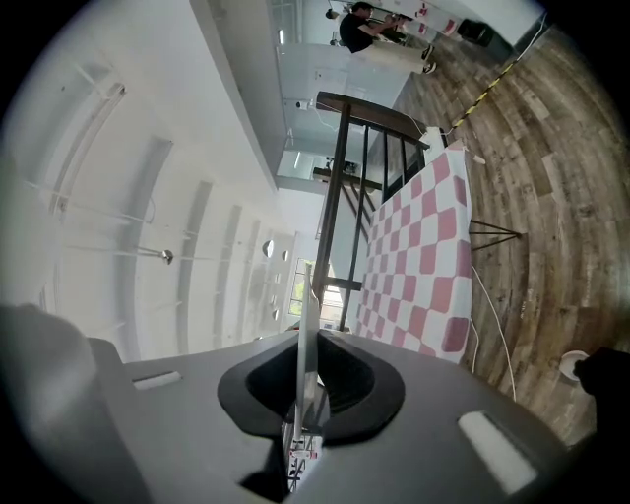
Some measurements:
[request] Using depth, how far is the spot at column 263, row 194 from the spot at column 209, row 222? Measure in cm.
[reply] 148 cm
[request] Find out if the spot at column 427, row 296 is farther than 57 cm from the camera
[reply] No
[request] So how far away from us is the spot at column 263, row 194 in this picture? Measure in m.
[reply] 3.38 m
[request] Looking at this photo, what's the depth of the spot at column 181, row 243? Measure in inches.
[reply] 97 in
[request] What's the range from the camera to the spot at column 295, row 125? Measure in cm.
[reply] 317 cm
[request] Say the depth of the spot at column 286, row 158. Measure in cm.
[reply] 394 cm
